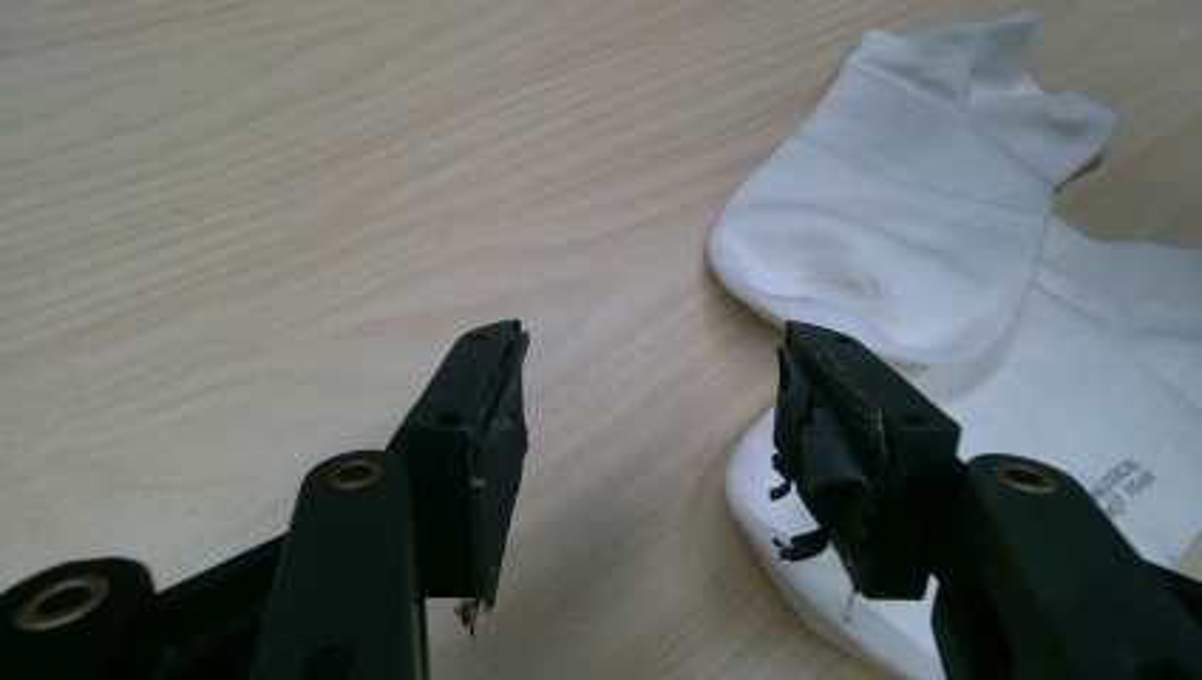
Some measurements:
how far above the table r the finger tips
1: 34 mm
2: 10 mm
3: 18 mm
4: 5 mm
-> 1
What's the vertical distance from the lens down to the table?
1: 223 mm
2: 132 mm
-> 2
